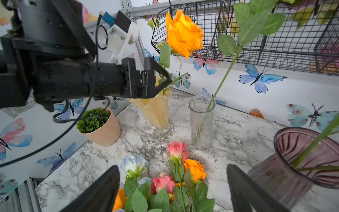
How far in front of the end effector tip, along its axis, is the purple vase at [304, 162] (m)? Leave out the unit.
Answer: 0.095
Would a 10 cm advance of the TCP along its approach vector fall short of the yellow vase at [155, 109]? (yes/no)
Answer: yes
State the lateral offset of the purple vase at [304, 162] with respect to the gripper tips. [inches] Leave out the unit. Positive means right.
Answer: +10.0
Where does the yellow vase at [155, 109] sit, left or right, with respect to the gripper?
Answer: left
